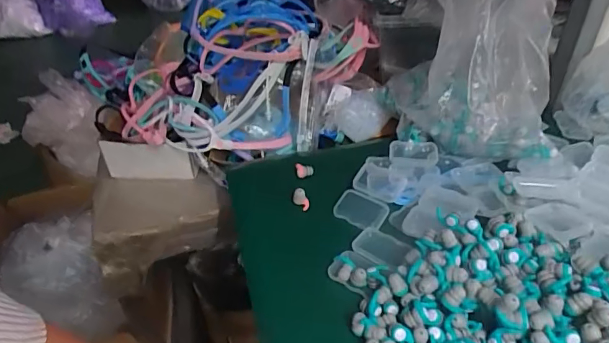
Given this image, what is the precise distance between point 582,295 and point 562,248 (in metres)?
0.073

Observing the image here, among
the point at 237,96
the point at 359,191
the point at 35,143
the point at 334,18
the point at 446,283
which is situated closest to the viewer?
the point at 446,283

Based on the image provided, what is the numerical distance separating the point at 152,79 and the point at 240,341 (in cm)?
58.4

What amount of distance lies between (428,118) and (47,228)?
3.034ft

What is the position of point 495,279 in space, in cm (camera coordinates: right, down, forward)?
(15.9, 9.0, 37.9)

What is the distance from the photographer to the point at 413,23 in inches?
25.65

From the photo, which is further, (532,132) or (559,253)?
(532,132)

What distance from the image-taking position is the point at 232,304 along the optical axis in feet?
2.984

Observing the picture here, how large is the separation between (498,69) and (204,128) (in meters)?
0.374

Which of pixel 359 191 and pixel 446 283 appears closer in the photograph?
pixel 446 283

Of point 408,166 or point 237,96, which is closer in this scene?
point 408,166

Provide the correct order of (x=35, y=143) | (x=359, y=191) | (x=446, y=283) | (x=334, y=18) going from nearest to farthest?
(x=446, y=283) < (x=359, y=191) < (x=334, y=18) < (x=35, y=143)

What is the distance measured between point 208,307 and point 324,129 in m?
0.540

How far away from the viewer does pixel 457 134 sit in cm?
52.0

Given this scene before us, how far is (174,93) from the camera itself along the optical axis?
2.236ft

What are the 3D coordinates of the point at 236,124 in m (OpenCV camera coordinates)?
(-0.102, -0.070, 0.677)

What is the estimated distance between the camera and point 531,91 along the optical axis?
0.510 meters

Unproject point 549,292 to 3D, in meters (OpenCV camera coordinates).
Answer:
(0.185, 0.092, 0.343)

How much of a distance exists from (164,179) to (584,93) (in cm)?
57.3

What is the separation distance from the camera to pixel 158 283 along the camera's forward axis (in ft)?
3.511

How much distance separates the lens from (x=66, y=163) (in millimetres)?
1315

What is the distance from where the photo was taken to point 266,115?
671 mm

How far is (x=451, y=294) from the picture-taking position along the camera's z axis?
0.355m
